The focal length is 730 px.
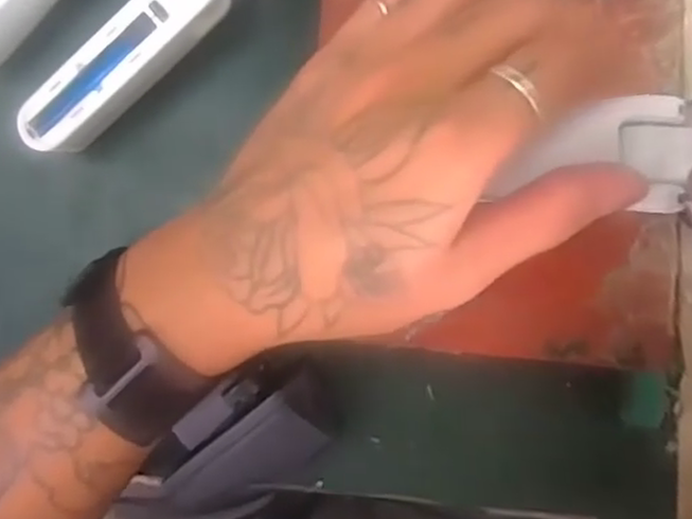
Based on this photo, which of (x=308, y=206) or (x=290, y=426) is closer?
(x=308, y=206)

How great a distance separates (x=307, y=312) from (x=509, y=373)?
12.1 cm

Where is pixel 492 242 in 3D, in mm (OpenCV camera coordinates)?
(43, -7, 237)

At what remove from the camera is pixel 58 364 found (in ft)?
0.816

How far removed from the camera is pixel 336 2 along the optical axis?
10.75 inches

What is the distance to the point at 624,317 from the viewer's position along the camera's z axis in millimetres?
285

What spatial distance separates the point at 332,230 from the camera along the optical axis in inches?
8.79

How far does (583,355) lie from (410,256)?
94mm

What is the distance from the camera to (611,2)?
275mm

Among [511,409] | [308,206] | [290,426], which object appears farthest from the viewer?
[511,409]

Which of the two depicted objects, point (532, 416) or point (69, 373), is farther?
point (532, 416)

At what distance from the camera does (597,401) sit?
32.5cm

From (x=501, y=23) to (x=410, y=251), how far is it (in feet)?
0.255

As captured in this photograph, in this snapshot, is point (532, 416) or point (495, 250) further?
point (532, 416)

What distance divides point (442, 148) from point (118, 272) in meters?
0.121

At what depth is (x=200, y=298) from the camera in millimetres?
237

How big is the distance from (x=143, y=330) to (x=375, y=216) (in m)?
0.087

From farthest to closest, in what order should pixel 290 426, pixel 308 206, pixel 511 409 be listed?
pixel 511 409 > pixel 290 426 > pixel 308 206

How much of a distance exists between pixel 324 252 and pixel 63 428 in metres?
0.110

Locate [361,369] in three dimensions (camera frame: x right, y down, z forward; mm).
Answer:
(4, 44, 317)

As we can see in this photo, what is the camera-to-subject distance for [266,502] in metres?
0.450

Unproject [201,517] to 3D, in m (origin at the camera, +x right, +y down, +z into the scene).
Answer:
(-0.082, 0.140, 0.420)

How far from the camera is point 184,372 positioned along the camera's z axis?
0.243 metres
